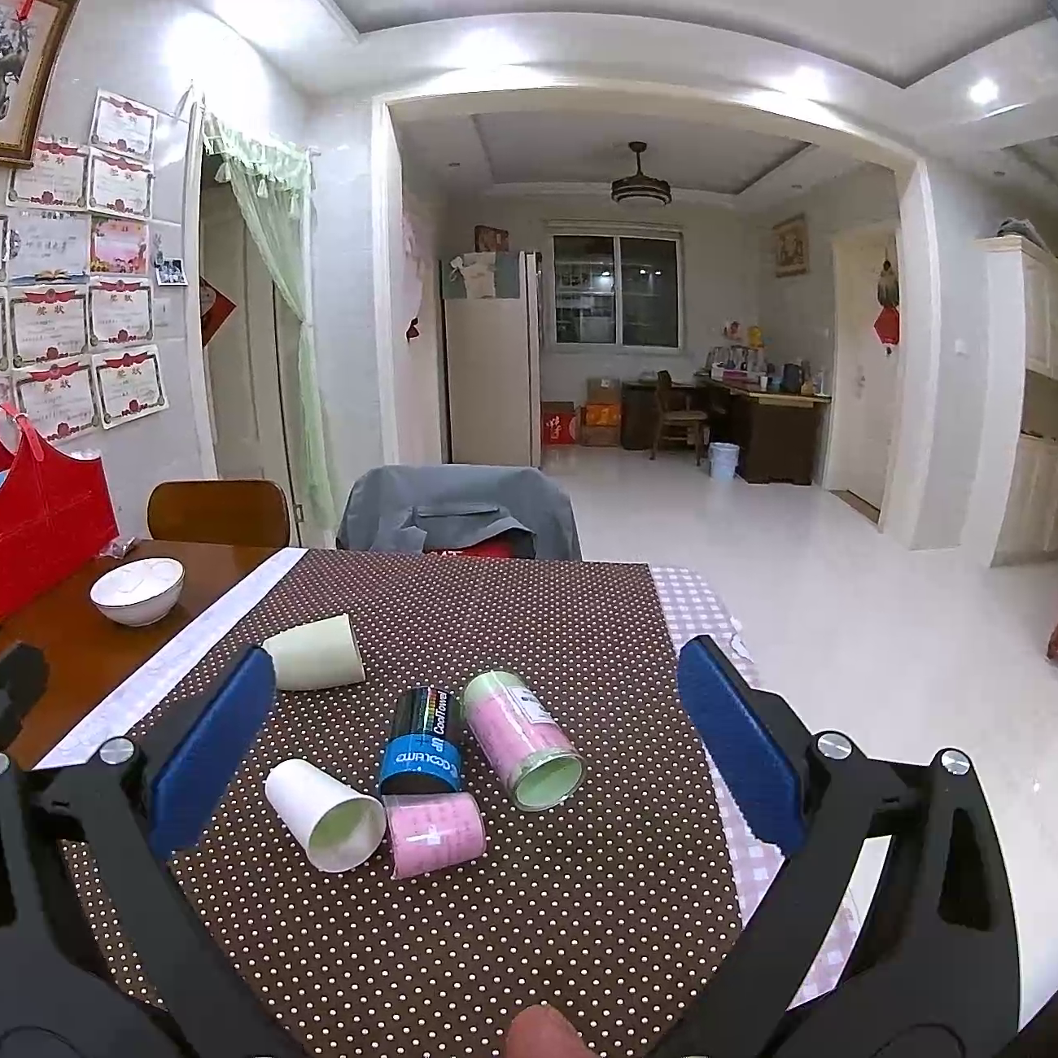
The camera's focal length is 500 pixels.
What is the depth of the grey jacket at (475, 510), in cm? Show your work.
Physical span ≈ 49.9 cm
Edge pixels: (347, 504), (573, 515)
Apparent span = √((573 - 347)² + (515 - 504)²) = 226 px
Distance = focal length · physical span / apparent span = 500 · 49.9 / 226 = 110.4 cm
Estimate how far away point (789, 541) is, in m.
2.455
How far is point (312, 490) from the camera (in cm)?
250.7
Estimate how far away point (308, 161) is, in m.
2.004
